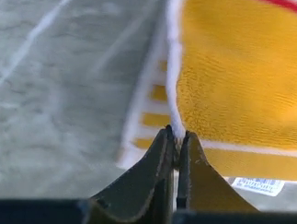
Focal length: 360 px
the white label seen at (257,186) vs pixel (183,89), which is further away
The white label seen at (257,186)
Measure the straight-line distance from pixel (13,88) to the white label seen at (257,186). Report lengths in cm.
17.3 centimetres
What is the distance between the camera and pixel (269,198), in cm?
26.5 centimetres
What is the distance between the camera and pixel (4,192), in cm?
19.6 centimetres
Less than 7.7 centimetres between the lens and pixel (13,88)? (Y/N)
N
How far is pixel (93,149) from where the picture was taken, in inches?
7.7 inches
